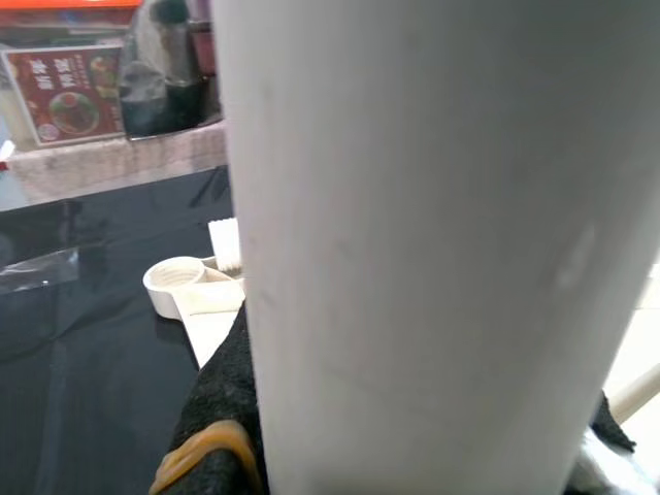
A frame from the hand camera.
Which lies at a shorter distance from the camera: the leg at [411, 236] or point [135, 226]?
A) the leg at [411, 236] B) point [135, 226]
Answer:
A
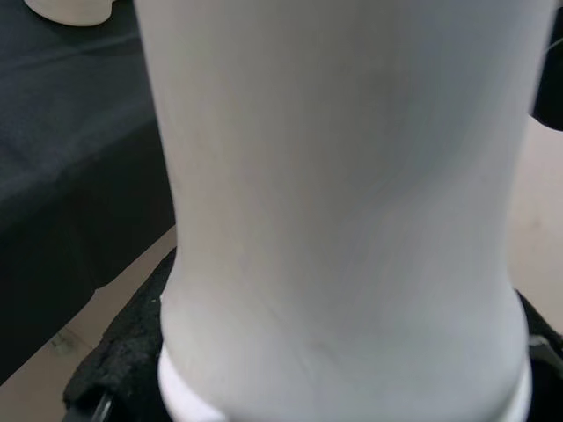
Which lies at a shorter distance from the camera: point [25, 150] or point [331, 27]?
A) point [25, 150] B) point [331, 27]
Answer:
B
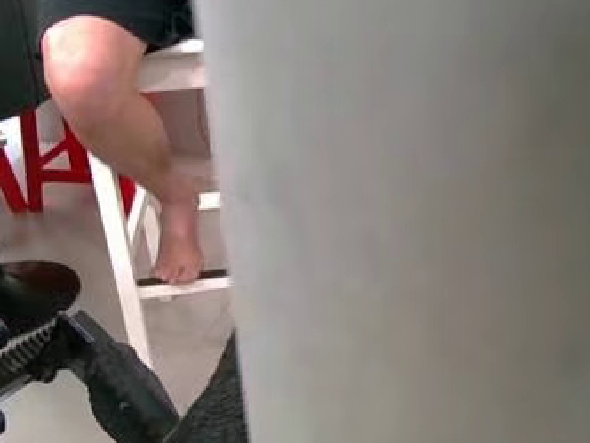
Which lies at a shorter distance from the camera: point [111, 32] or point [546, 338]?
A) point [546, 338] B) point [111, 32]
Answer:
A
